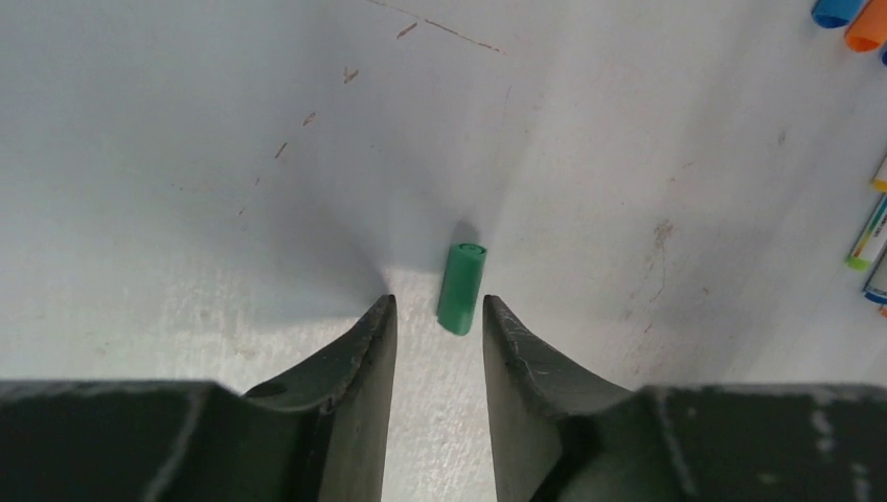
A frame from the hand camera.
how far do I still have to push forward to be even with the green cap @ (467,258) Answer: Around 1.2 cm.
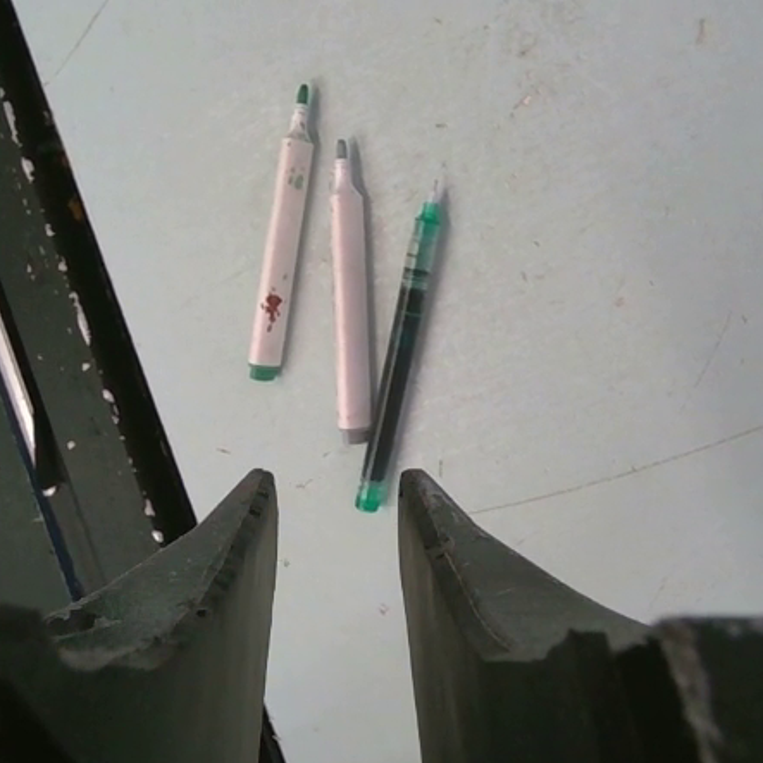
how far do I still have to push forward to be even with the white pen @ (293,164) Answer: Around 16.2 cm.
